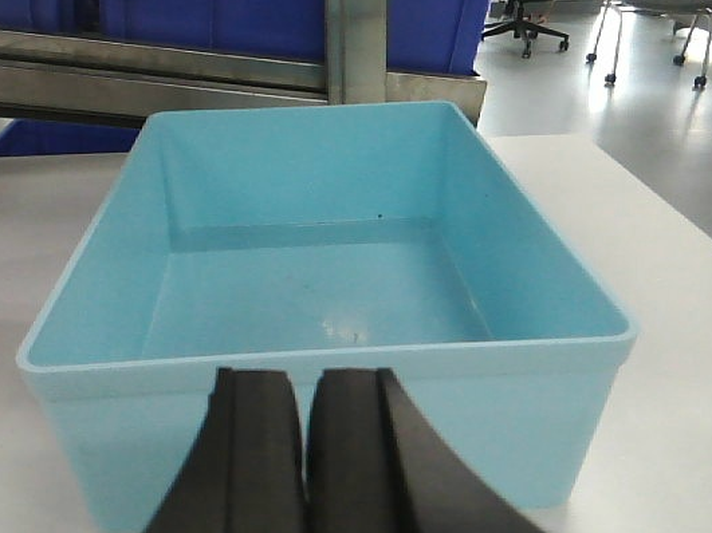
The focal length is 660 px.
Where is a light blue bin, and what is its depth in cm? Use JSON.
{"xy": [303, 243], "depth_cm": 54.2}
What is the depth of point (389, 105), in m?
0.531
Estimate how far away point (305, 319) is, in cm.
45.2
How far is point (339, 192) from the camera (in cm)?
55.9
